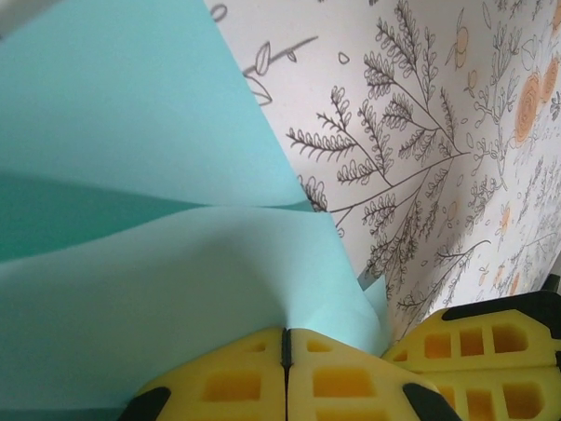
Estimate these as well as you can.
Estimate, in the real 3D scene, the distance from the paper @ (145, 269) to the point at (95, 405).
Answer:
25 millimeters
For this image, determine the depth of the point at (365, 308).
Answer:
121 millimeters
How far back from the lens is the paper @ (145, 269)?
Answer:
62 millimeters
Depth reading at the point at (466, 140)?
Answer:
153 millimeters
Please compare the point at (209, 48) and the point at (322, 237) and say which is nearer to the camera.
Answer:
the point at (209, 48)
